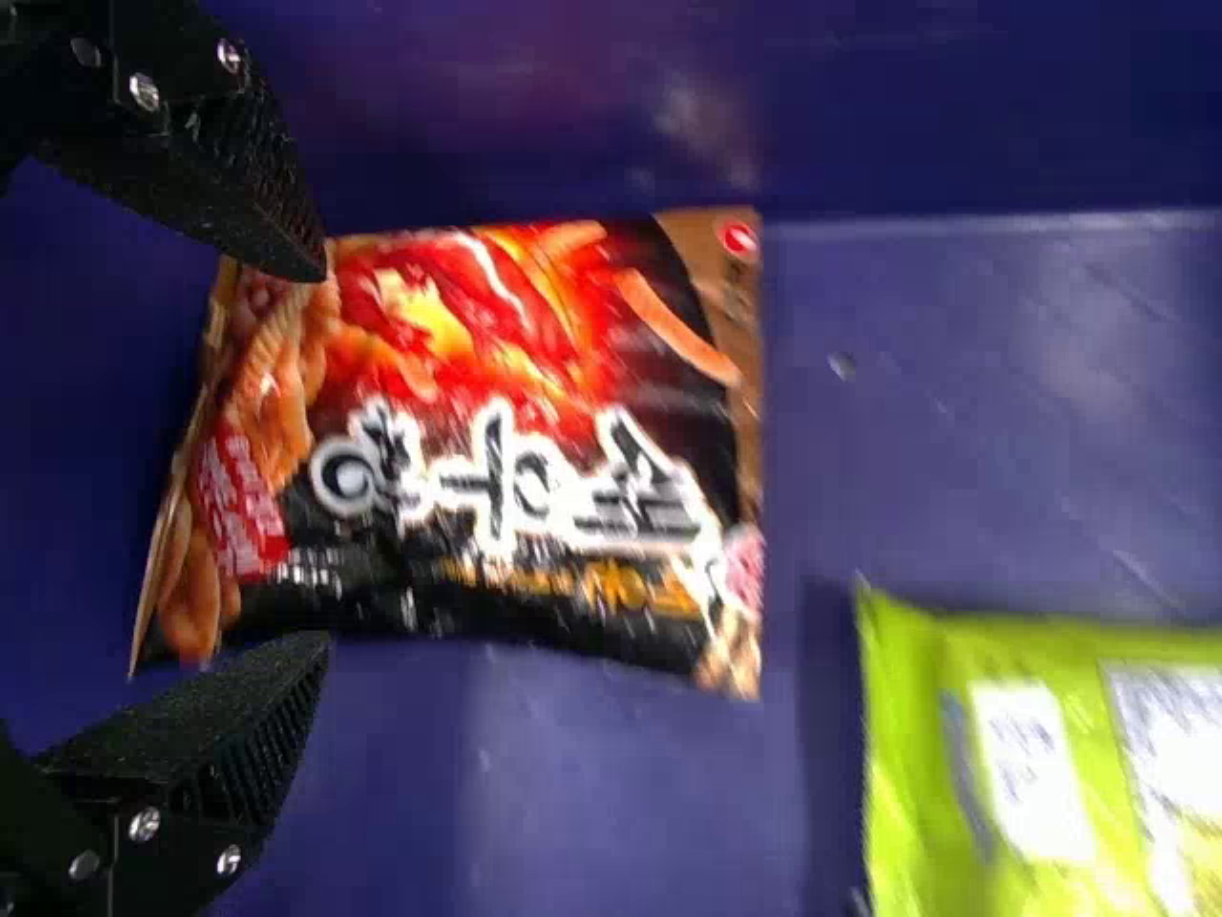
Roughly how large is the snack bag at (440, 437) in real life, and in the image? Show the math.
Actual size: about 18.8 cm
Edges: (190, 425), (758, 454)
Size in pixels = sqrt((758 - 190)^2 + (454 - 425)^2) = 569 px
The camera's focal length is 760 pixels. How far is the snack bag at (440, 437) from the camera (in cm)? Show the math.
Depth = focal length * actual size / size in pixels = 760 * 18.8 / 569 = 25.1 cm
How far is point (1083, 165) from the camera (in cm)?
24.4
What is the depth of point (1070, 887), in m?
0.184
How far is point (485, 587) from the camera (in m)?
0.242
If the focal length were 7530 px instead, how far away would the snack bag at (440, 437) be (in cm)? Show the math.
Depth = focal length * actual size / size in pixels = 7530 * 18.8 / 569 = 248.8 cm
